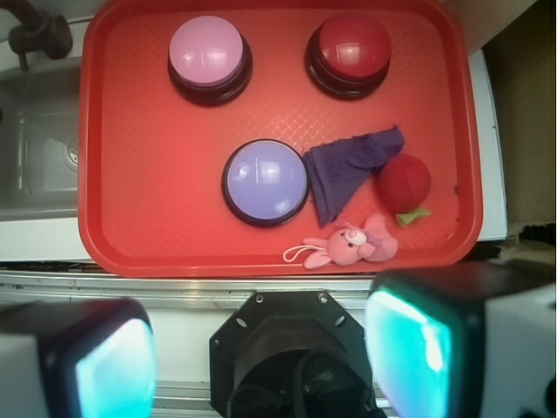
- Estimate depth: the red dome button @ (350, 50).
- 10.4in, roughly.
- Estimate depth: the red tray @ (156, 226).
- 11.5in, roughly.
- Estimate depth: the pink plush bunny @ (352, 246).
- 10.2in, roughly.
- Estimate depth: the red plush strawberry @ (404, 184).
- 10.1in, roughly.
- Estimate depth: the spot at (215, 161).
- 11.6in, roughly.
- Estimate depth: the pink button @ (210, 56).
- 10.3in, roughly.
